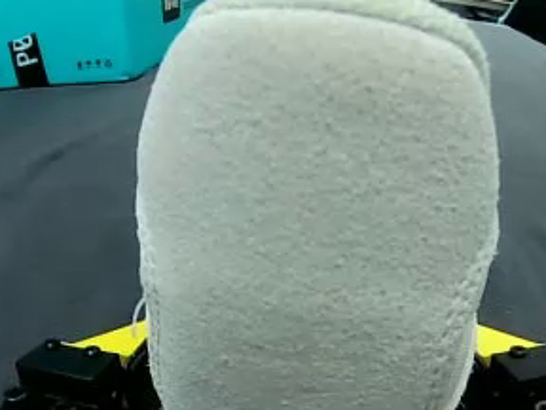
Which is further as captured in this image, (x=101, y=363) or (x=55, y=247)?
(x=55, y=247)

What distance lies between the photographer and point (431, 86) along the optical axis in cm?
4.8

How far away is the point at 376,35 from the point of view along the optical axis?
4.8 centimetres

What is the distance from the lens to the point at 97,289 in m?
0.165

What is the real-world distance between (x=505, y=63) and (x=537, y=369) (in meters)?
0.557

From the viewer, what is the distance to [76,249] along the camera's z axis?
187 millimetres

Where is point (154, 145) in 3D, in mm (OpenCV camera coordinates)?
(-17, -8, 56)

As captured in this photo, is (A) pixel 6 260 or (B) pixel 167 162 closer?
(B) pixel 167 162

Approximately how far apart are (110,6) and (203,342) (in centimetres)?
42.3

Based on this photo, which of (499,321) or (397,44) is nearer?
(397,44)

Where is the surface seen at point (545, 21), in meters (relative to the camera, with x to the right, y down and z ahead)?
(1.560, -1.036, 1.737)

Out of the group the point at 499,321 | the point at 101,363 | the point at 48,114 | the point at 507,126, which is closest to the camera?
the point at 101,363

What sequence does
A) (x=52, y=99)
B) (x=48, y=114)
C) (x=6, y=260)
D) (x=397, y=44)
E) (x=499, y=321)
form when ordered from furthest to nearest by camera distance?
1. (x=52, y=99)
2. (x=48, y=114)
3. (x=6, y=260)
4. (x=499, y=321)
5. (x=397, y=44)

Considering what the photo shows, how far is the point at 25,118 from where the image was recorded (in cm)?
34.6

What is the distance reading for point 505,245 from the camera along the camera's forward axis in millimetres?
176

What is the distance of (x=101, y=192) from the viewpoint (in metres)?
0.230

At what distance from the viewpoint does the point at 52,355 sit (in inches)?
2.79

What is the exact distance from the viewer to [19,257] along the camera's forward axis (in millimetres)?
180

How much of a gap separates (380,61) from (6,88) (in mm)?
574

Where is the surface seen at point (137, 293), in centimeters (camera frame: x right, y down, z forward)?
(-5.9, 3.9, 16.4)

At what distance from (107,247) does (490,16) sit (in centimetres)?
290.0

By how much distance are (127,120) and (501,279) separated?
30.2 cm

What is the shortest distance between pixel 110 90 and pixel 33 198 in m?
0.211
